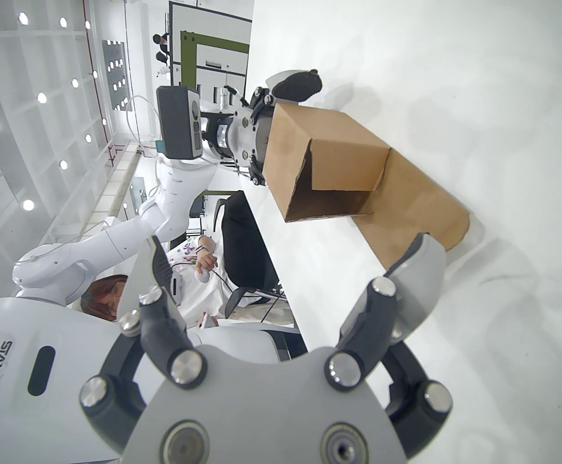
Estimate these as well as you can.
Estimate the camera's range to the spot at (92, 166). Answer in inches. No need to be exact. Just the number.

222

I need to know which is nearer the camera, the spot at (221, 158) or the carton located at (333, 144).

carton located at (333, 144)

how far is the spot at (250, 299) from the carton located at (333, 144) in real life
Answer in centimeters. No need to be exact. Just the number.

89

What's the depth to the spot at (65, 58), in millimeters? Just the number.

4462

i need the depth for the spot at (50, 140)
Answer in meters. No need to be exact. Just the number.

4.31

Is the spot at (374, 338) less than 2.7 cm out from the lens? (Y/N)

N

